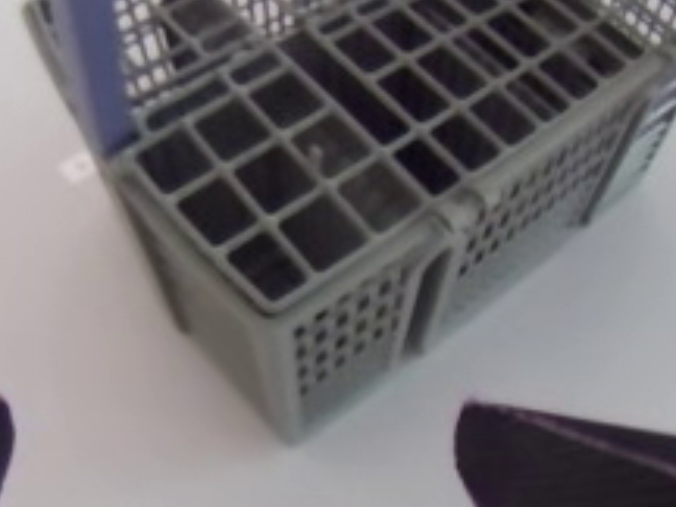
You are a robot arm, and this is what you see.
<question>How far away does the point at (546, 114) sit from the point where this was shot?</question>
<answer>19.4 centimetres</answer>
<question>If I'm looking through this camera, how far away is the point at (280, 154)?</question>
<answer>18.0 centimetres</answer>
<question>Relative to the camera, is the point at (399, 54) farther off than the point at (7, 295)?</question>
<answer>no</answer>
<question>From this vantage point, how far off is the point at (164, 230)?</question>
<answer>16.8 centimetres</answer>
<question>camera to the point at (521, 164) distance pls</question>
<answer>18.5 centimetres</answer>
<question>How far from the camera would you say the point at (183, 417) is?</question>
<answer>26.2 centimetres</answer>
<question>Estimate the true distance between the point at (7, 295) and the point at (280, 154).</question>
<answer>17.3 centimetres</answer>
